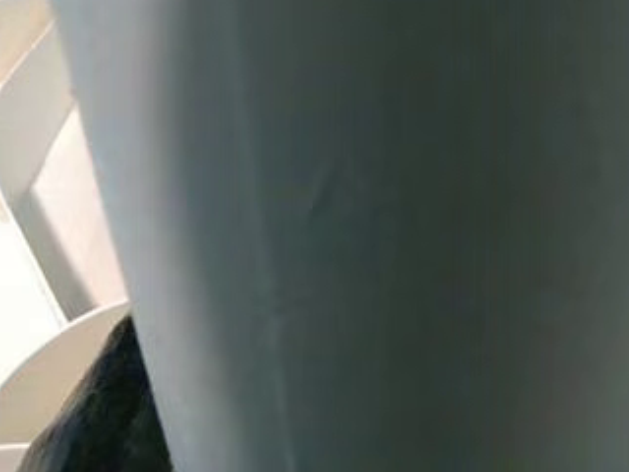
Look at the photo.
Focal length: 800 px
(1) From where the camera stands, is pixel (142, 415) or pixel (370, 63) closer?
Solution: pixel (370, 63)
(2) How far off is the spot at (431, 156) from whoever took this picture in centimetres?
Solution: 4.7
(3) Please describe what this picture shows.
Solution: The picture shows a blurry, close-up grey surface filling most of the frame, with pale shapes and a dark, textured object visible along the left side.
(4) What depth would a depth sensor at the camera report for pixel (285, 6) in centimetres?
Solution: 4.4
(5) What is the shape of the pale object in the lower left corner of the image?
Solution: The pale object has a curved, rounded edge.
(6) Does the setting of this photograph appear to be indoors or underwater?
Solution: Apparently indoors
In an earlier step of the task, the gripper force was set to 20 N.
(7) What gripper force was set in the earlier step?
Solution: The gripper force was set to 20 N.
